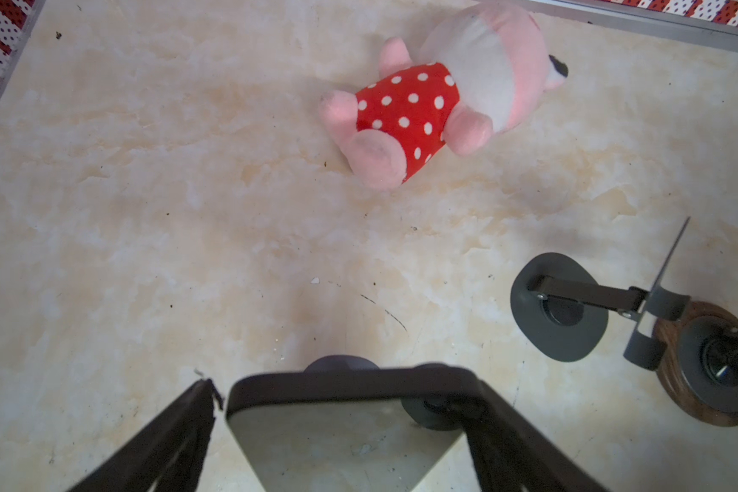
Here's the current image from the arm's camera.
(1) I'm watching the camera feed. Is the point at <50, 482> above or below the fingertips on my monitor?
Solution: Below.
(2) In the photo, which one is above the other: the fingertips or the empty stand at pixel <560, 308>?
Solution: The empty stand at pixel <560, 308>.
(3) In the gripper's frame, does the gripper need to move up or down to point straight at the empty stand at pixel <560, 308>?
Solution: Down.
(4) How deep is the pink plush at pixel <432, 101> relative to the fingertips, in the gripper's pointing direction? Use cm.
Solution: 17.1 cm.
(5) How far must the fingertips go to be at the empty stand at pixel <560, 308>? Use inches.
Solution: 9.6 in.
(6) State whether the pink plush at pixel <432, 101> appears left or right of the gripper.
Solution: Right.
